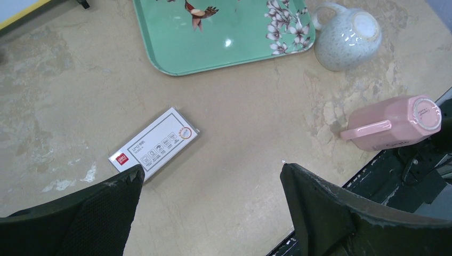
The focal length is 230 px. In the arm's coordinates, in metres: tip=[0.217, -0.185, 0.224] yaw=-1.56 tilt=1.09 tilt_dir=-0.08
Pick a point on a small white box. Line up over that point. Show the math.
Small white box: at (165, 137)
Where the gripper would land: (199, 180)
Gap right in the image ≈ -0.051 m
Gap up in the image ≈ 0.057 m
Image right, in the arm's axes = (cos(yaw), sin(yaw)) = (cos(-1.56), sin(-1.56)) = (0.011, -1.000)
Image up, in the arm's axes = (-sin(yaw), cos(yaw)) = (1.000, 0.011)
Move = gap right × image right + gap up × image up = -0.051 × (0.011, -1.000) + 0.057 × (1.000, 0.011) = (0.056, 0.052) m
New position = tip + move = (0.217, -0.185) + (0.056, 0.052) = (0.273, -0.133) m
Length of the move = √(0.056² + 0.052²) = 0.076 m
Lined up before moving (within 0.02 m)? 0.076 ≥ 0.02, so no
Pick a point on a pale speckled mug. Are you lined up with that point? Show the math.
Pale speckled mug: at (349, 40)
Where the gripper would land: (199, 180)
Gap right in the image ≈ 0.225 m
Gap up in the image ≈ 0.217 m
Image right, in the arm's axes = (cos(yaw), sin(yaw)) = (cos(-1.56), sin(-1.56)) = (0.011, -1.000)
Image up, in the arm's axes = (-sin(yaw), cos(yaw)) = (1.000, 0.011)
Move = gap right × image right + gap up × image up = 0.225 × (0.011, -1.000) + 0.217 × (1.000, 0.011) = (0.219, -0.223) m
New position = tip + move = (0.217, -0.185) + (0.219, -0.223) = (0.436, -0.408) m
Length of the move = √(0.219² + (-0.223)²) = 0.313 m
Lined up (within 0.02 m)? 0.313 ≥ 0.02, so no
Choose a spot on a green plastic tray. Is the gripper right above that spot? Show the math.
Green plastic tray: at (206, 34)
Where the gripper would land: (199, 180)
Gap right in the image ≈ 0.002 m
Gap up in the image ≈ 0.245 m
Image right, in the arm's axes = (cos(yaw), sin(yaw)) = (cos(-1.56), sin(-1.56)) = (0.011, -1.000)
Image up, in the arm's axes = (-sin(yaw), cos(yaw)) = (1.000, 0.011)
Move = gap right × image right + gap up × image up = 0.002 × (0.011, -1.000) + 0.245 × (1.000, 0.011) = (0.245, 0.001) m
New position = tip + move = (0.217, -0.185) + (0.245, 0.001) = (0.462, -0.184) m
Length of the move = √(0.245² + 0.001²) = 0.245 m
Lined up (within 0.02 m)? 0.245 ≥ 0.02, so no
